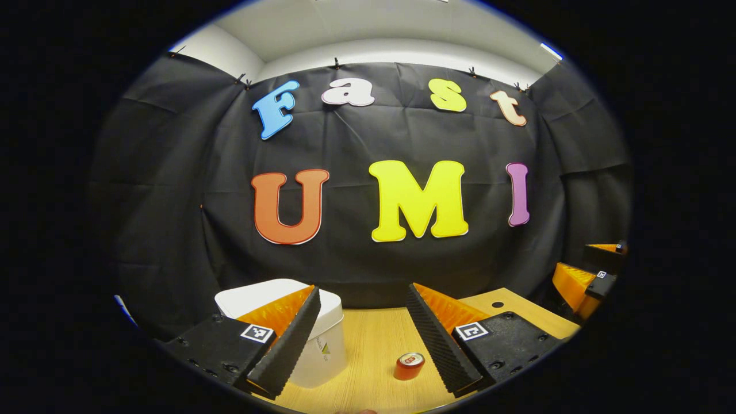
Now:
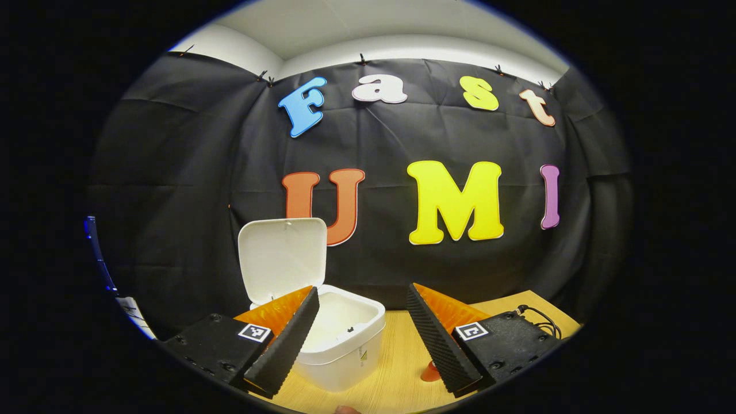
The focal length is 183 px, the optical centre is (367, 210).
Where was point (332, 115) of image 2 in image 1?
[301, 118]
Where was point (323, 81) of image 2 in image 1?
[296, 85]
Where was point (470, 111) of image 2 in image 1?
[436, 113]
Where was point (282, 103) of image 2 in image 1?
[255, 106]
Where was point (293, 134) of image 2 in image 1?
[263, 136]
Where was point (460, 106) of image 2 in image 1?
[426, 107]
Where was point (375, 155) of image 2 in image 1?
[339, 156]
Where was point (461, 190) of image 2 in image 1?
[422, 188]
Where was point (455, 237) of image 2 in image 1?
[418, 234]
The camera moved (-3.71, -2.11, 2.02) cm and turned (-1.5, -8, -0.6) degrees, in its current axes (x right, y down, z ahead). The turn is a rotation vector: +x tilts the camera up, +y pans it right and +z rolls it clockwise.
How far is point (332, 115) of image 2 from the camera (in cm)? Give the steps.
Same point in image 1: (301, 118)
Lens distortion: too large to triangulate
Depth by eye: about 63.9 cm
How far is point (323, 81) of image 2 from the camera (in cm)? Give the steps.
Same point in image 1: (296, 85)
Lens distortion: too large to triangulate
Depth by eye: about 64.8 cm
